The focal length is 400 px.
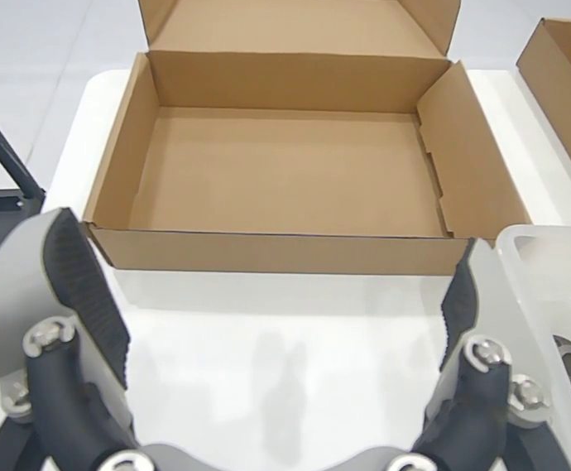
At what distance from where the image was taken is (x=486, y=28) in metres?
1.604

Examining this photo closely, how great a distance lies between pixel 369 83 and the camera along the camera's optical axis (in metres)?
0.424

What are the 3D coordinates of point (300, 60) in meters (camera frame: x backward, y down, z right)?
(-0.399, -0.177, 0.016)

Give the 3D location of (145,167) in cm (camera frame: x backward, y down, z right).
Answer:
(-38.2, -6.7, -13.9)

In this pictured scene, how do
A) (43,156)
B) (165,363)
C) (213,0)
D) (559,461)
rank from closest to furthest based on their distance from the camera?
1. (559,461)
2. (165,363)
3. (213,0)
4. (43,156)

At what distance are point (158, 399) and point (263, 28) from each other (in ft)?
1.318

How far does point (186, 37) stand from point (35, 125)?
1.102 m

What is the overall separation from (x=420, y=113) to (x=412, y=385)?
0.934 feet

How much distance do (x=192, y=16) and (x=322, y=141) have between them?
0.224 m

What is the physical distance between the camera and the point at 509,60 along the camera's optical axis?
1.492m

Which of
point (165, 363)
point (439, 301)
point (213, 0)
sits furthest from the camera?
point (213, 0)

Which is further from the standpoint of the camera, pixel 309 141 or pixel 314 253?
pixel 309 141

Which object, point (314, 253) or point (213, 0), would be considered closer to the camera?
point (314, 253)

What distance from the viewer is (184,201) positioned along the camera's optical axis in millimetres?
365

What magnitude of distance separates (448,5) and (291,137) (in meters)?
0.224

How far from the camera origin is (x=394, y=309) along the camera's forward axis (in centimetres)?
32.6

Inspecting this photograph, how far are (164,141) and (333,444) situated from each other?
315mm

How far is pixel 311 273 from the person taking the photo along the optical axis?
33.3 cm

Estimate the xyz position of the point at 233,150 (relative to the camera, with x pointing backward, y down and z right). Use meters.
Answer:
(-0.404, -0.088, -0.053)

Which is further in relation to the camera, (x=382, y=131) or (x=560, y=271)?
(x=382, y=131)

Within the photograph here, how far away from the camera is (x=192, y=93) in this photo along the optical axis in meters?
0.413

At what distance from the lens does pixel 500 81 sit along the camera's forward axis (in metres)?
0.500

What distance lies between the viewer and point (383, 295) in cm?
33.1
